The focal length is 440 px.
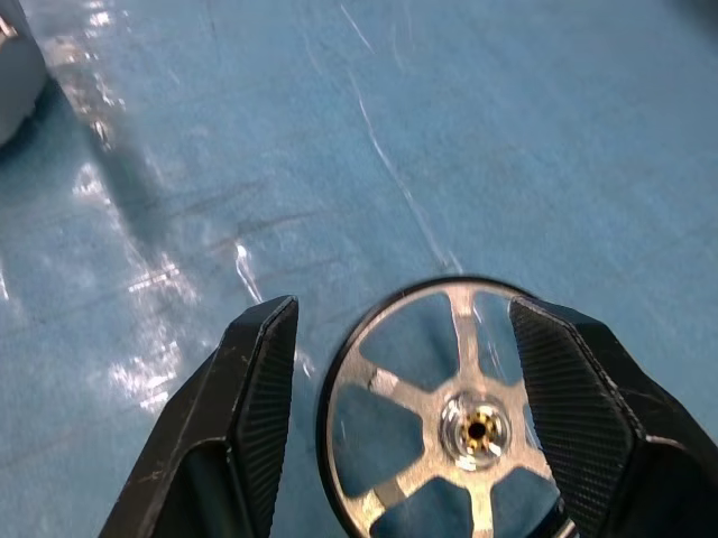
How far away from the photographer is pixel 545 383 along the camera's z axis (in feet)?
0.289

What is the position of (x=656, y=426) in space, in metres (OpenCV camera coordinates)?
(0.042, 0.022, 0.062)

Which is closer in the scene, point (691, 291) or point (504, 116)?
point (691, 291)

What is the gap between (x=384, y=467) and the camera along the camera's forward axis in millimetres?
126

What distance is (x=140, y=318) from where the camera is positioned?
5.68 inches

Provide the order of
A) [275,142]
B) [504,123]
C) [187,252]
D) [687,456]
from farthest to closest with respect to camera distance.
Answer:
[504,123] → [275,142] → [187,252] → [687,456]

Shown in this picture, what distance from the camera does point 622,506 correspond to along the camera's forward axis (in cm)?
6.5

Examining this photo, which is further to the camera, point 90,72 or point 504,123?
point 504,123

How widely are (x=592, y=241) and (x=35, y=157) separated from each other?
0.228 meters

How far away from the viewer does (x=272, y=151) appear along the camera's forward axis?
184 millimetres

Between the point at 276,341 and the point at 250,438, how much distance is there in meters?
0.020

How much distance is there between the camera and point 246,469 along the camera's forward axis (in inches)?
2.52

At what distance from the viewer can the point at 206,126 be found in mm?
184

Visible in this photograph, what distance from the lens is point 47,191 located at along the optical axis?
15.8 cm

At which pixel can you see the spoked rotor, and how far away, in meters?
(460,419), 0.133 meters

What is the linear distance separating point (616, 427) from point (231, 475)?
5.6cm

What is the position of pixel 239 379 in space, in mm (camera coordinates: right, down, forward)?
(-18, 17, 69)

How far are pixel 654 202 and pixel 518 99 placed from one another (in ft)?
0.272
